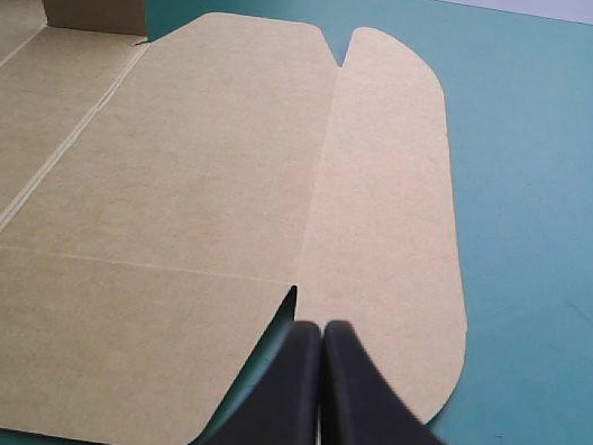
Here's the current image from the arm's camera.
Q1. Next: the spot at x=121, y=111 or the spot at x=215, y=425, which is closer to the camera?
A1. The spot at x=215, y=425

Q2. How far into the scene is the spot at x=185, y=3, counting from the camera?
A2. 61.0 cm

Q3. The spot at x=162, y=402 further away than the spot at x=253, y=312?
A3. No

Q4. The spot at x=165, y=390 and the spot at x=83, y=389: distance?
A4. 3.8 cm

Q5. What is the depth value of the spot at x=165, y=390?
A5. 27.7 cm

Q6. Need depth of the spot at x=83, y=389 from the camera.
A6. 27.4 cm

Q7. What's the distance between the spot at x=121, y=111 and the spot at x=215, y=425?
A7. 27.6 cm

